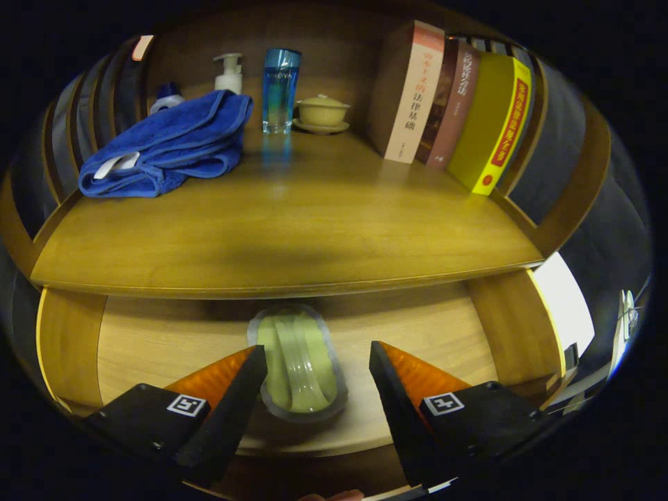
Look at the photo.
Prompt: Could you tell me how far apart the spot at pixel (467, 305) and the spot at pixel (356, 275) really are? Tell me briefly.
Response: About 23.5 cm, straight-line.

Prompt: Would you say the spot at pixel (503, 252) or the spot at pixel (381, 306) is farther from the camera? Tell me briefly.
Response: Looks like the spot at pixel (381, 306).

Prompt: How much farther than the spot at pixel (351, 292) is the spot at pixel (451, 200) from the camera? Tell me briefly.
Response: Around 9.6 cm, I think.

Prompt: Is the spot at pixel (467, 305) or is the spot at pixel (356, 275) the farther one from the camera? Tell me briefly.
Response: That's the spot at pixel (467, 305).

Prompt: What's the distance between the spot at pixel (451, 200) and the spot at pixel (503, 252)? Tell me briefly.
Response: ~8.8 cm

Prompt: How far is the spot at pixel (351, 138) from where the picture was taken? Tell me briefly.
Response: Its depth is about 33.3 cm.

